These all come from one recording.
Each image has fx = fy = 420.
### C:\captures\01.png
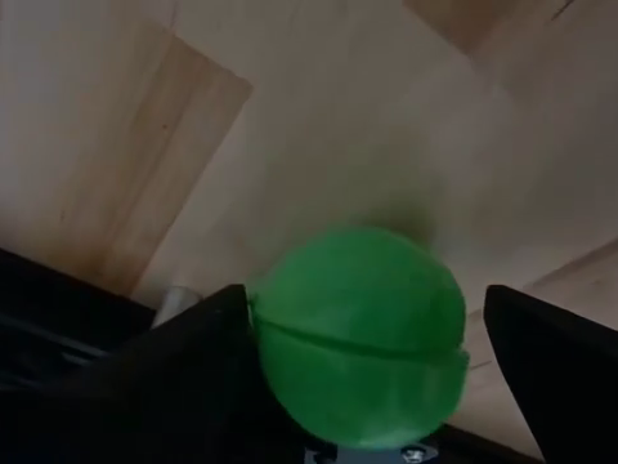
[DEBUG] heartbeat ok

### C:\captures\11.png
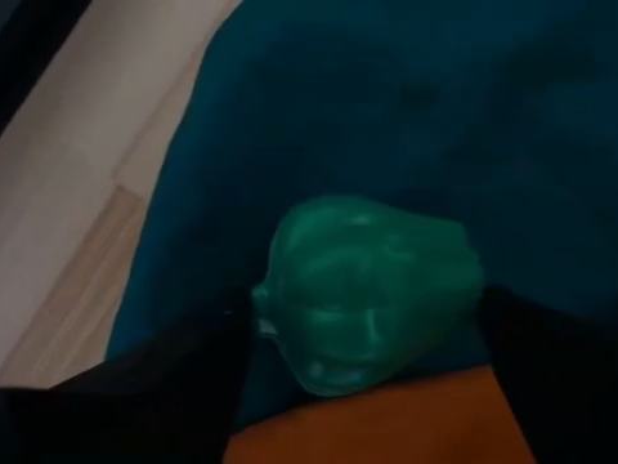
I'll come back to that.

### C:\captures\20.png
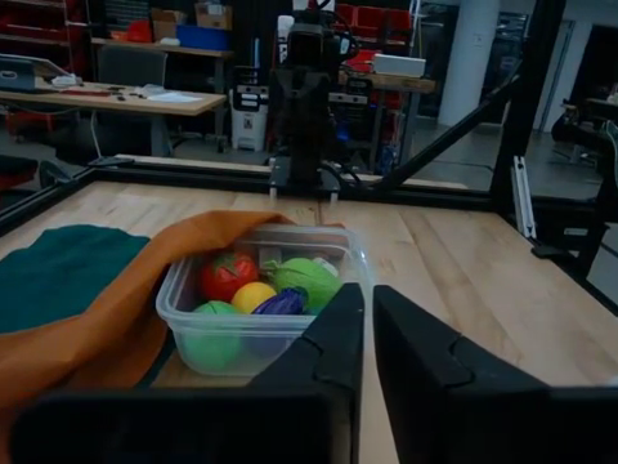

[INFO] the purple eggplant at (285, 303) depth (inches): 13.2
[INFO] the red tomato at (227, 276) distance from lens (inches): 15.1
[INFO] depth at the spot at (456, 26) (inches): 189.1
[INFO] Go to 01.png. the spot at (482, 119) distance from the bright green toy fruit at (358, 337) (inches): 2.0
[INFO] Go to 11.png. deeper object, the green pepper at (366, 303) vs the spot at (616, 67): spot at (616, 67)
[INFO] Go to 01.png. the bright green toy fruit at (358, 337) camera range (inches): 3.1
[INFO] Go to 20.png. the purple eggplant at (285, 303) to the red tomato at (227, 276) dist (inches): 3.0
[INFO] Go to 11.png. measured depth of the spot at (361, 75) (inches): 4.5
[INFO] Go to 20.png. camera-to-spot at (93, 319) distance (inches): 12.0
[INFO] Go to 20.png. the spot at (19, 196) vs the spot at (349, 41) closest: spot at (349, 41)
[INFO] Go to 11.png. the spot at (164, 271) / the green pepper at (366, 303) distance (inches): 2.1
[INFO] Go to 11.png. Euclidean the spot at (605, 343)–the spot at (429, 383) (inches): 2.5
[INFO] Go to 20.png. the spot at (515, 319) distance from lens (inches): 17.2
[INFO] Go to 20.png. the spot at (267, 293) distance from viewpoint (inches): 14.4
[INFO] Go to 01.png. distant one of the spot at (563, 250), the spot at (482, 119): spot at (563, 250)
